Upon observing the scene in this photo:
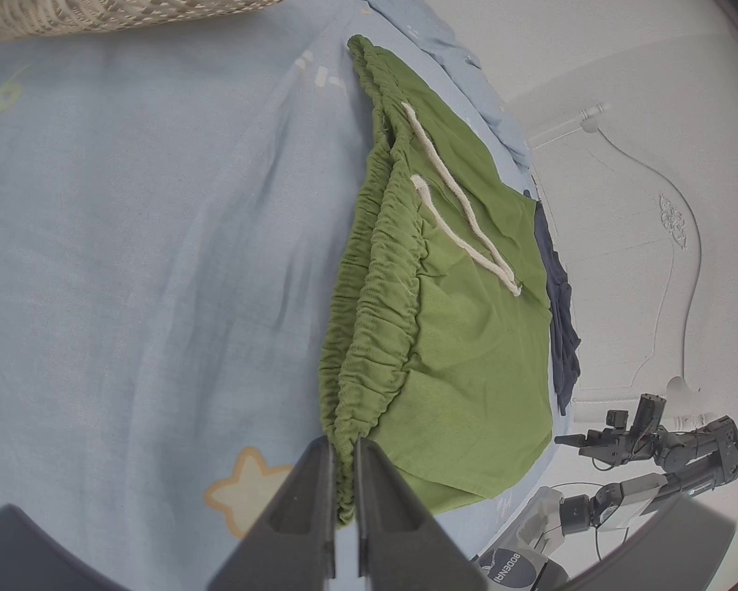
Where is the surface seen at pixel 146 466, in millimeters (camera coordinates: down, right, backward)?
(52, -67, -45)

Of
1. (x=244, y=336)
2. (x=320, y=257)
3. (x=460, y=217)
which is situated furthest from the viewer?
(x=460, y=217)

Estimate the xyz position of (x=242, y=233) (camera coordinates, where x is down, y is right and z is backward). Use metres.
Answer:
(-0.025, -0.050, -0.088)

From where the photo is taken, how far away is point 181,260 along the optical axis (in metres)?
0.069

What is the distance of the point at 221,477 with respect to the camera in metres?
0.060

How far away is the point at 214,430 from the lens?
0.064 m

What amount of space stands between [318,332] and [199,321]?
0.158 feet

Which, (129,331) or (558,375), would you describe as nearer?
(129,331)

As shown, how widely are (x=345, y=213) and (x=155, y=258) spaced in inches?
3.67

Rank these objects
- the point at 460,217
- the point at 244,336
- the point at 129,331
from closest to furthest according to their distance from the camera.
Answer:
the point at 129,331 < the point at 244,336 < the point at 460,217

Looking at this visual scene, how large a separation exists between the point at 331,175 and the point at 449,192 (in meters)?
0.101

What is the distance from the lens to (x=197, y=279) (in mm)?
72

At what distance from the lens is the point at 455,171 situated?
194 millimetres

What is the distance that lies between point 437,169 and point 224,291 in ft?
0.555

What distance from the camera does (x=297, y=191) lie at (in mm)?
112

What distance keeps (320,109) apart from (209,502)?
209mm

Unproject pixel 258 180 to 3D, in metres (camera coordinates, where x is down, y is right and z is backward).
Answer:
(-0.053, -0.048, -0.097)

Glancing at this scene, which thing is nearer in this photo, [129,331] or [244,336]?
[129,331]

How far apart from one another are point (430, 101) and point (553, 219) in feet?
3.557

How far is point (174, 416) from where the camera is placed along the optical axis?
0.184 feet

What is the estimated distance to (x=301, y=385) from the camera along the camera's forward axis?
0.092 meters

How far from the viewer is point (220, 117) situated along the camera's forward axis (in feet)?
0.288

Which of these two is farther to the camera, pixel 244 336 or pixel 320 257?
pixel 320 257
